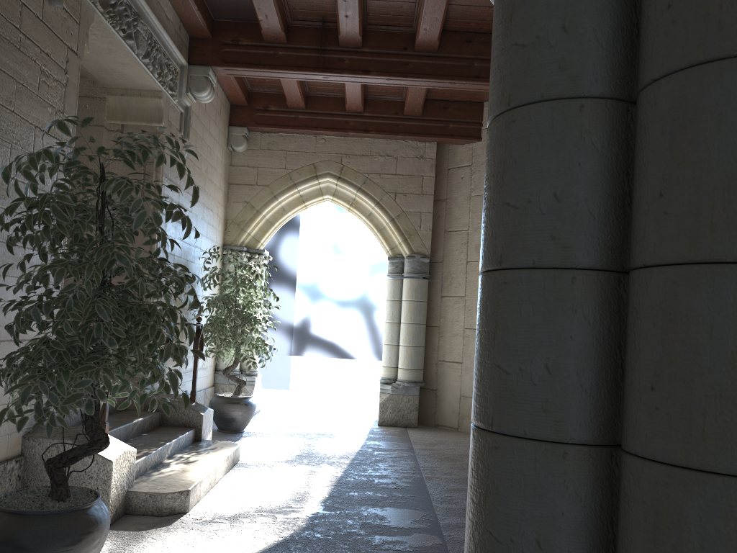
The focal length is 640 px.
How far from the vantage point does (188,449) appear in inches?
163

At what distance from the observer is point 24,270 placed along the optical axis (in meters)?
2.04

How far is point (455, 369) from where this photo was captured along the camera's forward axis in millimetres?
6478

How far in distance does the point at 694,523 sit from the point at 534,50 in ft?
2.10

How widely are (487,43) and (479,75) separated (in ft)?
0.86

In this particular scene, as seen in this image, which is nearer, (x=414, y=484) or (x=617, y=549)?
(x=617, y=549)

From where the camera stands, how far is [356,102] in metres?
6.18

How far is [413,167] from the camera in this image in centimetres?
658

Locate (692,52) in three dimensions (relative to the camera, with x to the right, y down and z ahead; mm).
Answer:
(378, -296, 745)

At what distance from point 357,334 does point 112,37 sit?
528 cm

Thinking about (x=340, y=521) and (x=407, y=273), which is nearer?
(x=340, y=521)

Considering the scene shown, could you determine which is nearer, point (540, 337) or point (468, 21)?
point (540, 337)

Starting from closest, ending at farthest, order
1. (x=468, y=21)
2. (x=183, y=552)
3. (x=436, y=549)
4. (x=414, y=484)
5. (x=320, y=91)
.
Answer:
(x=183, y=552), (x=436, y=549), (x=414, y=484), (x=468, y=21), (x=320, y=91)

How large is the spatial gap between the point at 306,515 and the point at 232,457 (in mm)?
1113

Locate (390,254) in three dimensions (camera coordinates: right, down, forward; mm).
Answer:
(232, -546, 6740)

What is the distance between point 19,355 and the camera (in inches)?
79.8

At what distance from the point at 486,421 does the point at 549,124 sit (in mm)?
424

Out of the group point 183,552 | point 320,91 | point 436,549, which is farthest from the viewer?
point 320,91

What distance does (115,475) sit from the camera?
2.92 metres

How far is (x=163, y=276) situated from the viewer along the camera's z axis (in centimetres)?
225

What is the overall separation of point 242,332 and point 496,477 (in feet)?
15.0

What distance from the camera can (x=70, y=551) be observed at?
204cm

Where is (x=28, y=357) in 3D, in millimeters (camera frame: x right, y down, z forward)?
(-1047, 158, 1963)
